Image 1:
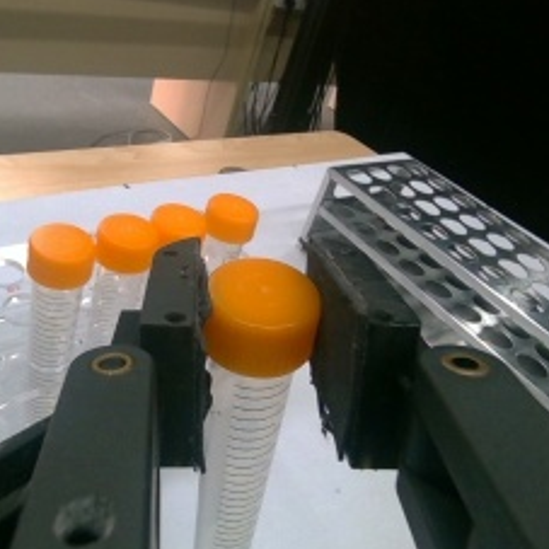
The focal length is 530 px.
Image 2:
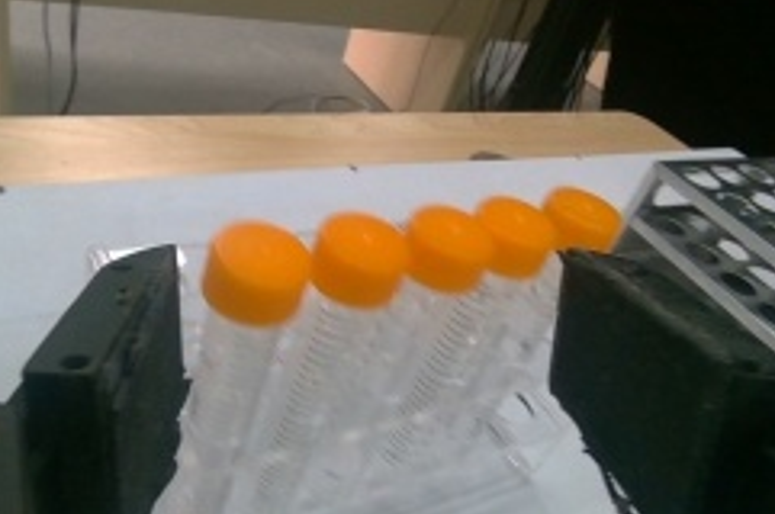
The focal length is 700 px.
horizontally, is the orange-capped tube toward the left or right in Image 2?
right
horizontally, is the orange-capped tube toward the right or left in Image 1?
left
